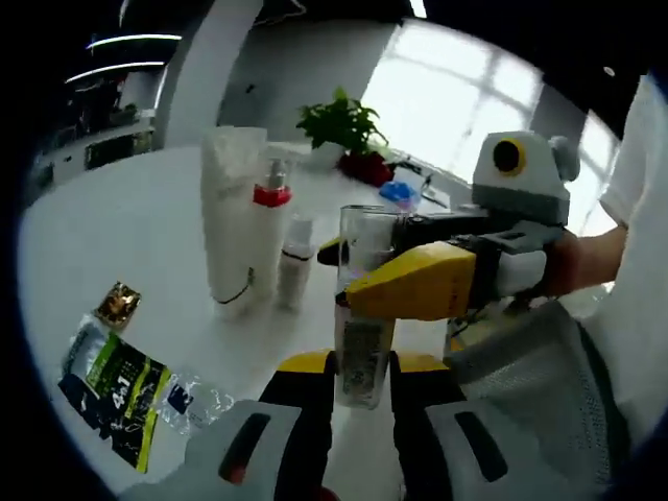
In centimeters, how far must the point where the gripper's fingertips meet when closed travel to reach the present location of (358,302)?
6.1

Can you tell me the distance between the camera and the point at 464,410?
5.2 cm

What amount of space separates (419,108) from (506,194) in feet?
7.383

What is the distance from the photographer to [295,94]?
2.016 metres

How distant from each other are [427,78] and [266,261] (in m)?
2.390

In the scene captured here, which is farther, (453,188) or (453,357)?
(453,188)

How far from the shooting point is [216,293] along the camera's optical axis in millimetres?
175

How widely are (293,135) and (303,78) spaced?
74.2cm

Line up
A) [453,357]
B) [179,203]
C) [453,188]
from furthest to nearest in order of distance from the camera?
[453,188] > [179,203] > [453,357]

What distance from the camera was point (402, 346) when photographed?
0.253m

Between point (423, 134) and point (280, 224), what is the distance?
7.182ft

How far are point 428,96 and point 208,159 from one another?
7.670 feet

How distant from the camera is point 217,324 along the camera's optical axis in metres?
0.193

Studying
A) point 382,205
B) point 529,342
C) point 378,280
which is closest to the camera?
point 378,280

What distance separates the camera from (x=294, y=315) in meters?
0.243

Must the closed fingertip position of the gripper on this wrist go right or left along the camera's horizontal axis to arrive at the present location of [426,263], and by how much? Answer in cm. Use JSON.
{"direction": "right", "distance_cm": 2.7}

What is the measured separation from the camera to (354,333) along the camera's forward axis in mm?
94

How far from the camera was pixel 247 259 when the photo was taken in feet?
0.636

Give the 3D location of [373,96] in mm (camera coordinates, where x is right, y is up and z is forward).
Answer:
(189, 1662, 1845)

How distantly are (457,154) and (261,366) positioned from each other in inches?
90.44

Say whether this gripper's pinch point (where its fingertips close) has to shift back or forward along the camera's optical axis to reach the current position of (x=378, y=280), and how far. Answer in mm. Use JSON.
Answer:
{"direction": "back", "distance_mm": 50}

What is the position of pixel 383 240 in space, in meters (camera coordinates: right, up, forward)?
(0.011, 0.006, 0.086)

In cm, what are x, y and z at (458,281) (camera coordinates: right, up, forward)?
(3.8, -0.9, 7.4)

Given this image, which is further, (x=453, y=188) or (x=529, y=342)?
(x=453, y=188)

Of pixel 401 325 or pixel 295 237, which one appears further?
pixel 401 325

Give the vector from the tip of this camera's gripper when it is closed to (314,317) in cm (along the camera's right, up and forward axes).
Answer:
(-4.5, -2.1, 12.6)

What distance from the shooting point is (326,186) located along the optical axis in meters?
0.695
